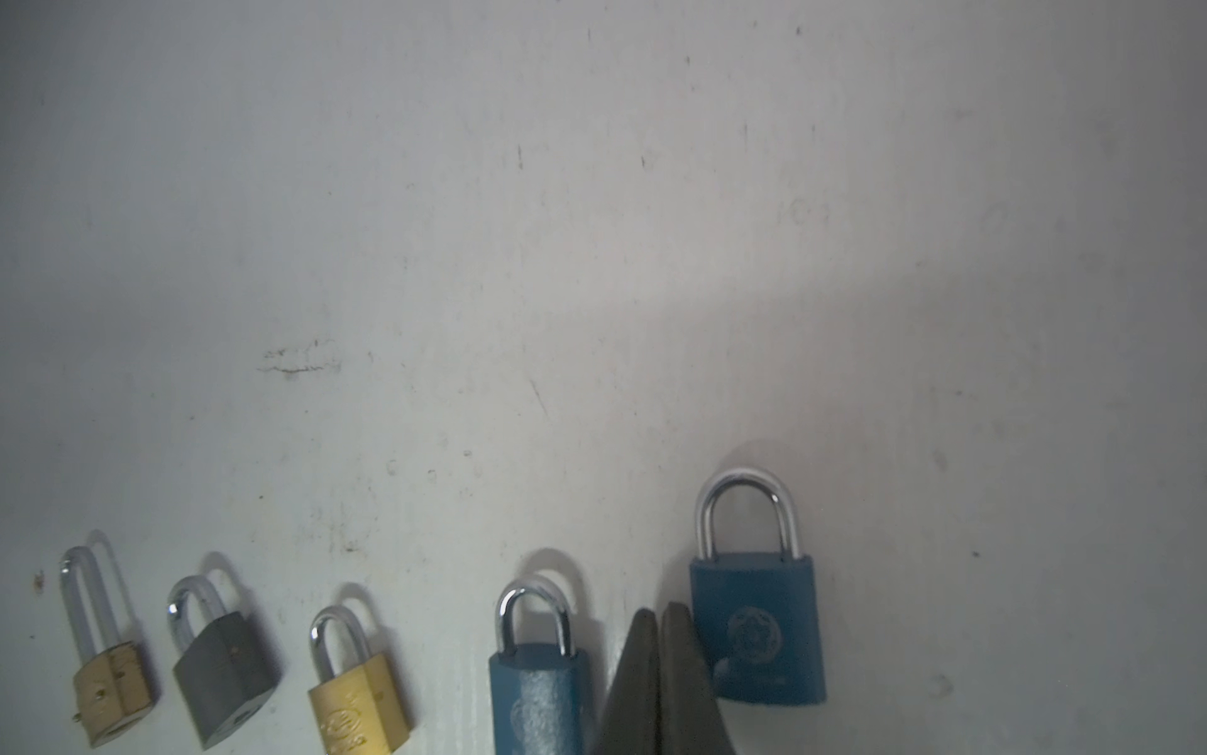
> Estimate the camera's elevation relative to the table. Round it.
approx. 4 inches
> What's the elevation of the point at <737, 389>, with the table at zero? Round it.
approx. 0 inches
